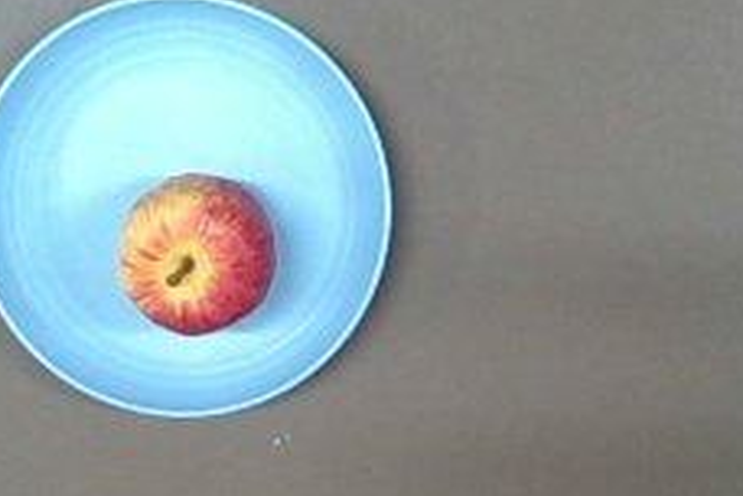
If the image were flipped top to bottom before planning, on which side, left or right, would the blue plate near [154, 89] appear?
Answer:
left
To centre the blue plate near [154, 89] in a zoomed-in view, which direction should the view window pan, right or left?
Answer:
left
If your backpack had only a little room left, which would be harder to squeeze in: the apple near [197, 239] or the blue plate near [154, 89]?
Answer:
the blue plate
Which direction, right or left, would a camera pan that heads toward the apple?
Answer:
left
